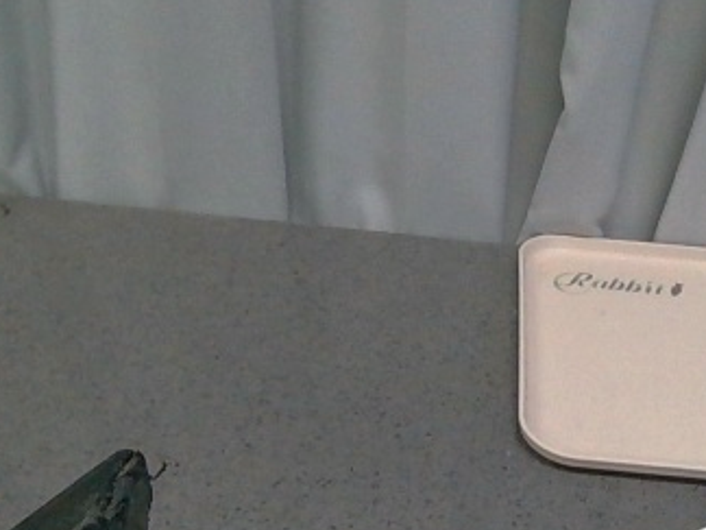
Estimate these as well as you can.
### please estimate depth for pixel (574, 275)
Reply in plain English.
Pixel (574, 275) sits about 678 mm away.

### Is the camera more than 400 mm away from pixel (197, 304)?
Yes

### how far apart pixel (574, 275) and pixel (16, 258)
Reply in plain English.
Roughly 435 mm in a straight line.

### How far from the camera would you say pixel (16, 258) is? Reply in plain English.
Approximately 696 mm.

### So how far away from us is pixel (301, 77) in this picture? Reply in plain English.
It's roughly 695 mm from the lens.

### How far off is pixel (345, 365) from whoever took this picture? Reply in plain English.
That's 575 mm.

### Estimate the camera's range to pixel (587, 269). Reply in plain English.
Looks like 686 mm.

